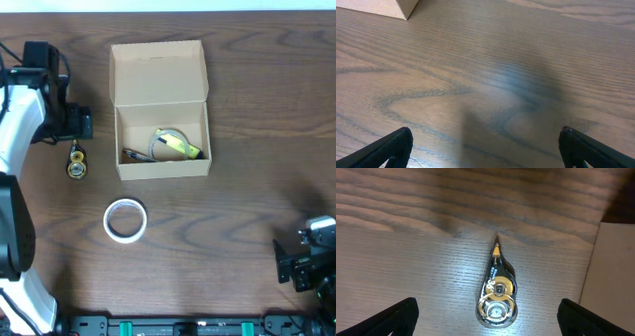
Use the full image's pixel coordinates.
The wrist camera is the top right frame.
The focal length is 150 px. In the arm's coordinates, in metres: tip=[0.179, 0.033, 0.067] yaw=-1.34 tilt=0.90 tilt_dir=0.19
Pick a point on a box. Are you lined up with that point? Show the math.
Box: at (388, 7)
Going straight down, the gripper lands at: (480, 147)
Error right in the picture ≈ -0.139 m
Error up in the picture ≈ 0.186 m
Picture right, in the arm's axes = (cos(yaw), sin(yaw)) = (cos(-1.34), sin(-1.34)) = (0.229, -0.973)
Picture up, in the arm's axes = (-sin(yaw), cos(yaw)) = (0.973, 0.229)
Move = error right × picture right + error up × picture up = -0.139 × (0.229, -0.973) + 0.186 × (0.973, 0.229) = (0.149, 0.178) m
New position = tip + move = (0.179, 0.033) + (0.149, 0.178) = (0.328, 0.211) m
Length of the move = √(0.149² + 0.178²) = 0.232 m
Lined up (within 0.02 m)? 0.232 ≥ 0.02, so no
